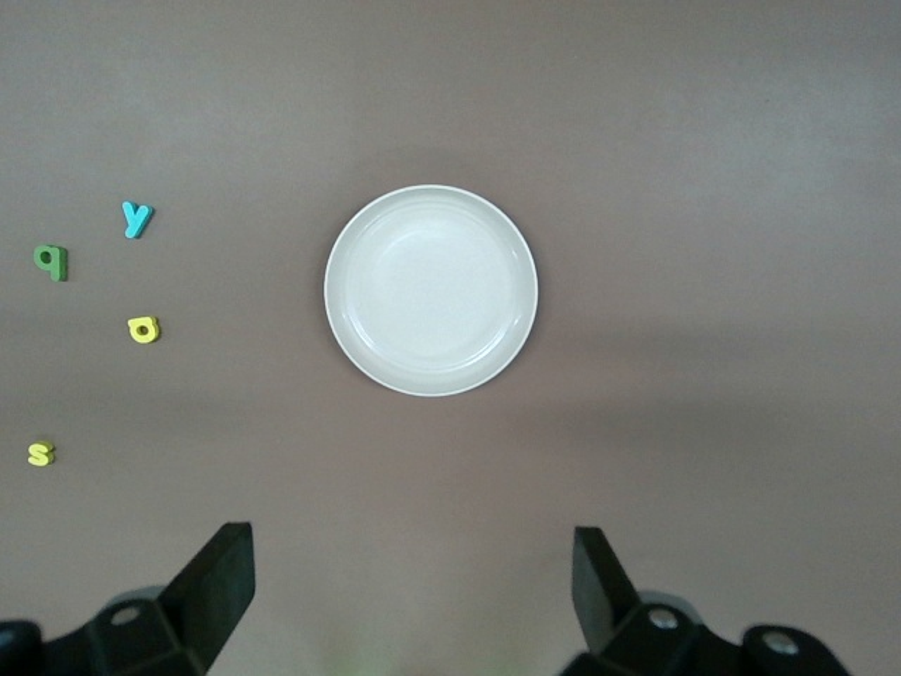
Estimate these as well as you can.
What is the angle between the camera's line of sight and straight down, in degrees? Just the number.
13
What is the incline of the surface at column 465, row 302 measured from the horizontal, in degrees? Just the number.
1
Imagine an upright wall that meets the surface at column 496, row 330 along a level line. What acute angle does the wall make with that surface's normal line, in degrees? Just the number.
24
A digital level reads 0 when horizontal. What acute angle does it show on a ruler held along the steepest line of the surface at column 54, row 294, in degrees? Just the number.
0
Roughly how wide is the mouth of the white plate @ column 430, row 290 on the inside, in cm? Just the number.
19
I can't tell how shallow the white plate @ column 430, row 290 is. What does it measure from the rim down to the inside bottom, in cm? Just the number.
2
